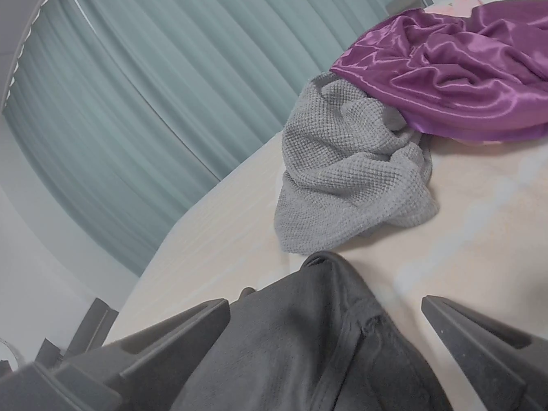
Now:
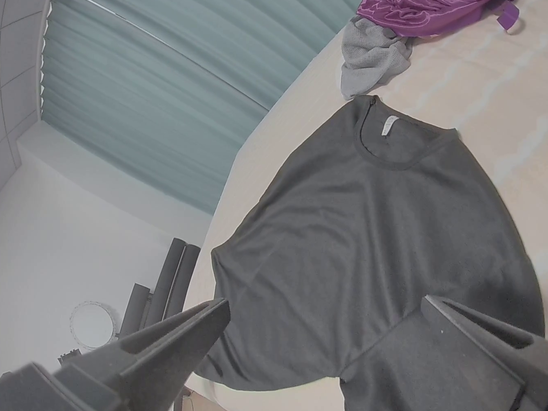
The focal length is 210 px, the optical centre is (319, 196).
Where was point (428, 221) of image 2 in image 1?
out of view
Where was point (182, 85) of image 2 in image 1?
[134, 129]
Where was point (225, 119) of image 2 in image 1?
[172, 179]
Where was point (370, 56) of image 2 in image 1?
[343, 174]
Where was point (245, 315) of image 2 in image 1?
out of view
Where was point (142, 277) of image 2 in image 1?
[54, 334]
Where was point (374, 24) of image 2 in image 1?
[365, 94]
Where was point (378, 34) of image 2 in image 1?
[371, 119]
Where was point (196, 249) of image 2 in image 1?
[117, 316]
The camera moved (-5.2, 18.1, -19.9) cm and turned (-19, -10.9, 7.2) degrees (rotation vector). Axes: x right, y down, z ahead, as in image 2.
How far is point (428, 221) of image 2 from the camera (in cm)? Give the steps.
In image 1: out of view, so can't triangulate
Depth by eye ≈ 17.1 cm
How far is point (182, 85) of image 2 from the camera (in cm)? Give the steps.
In image 1: (134, 129)
Lens distortion: too large to triangulate
Depth by eye ≈ 135.9 cm
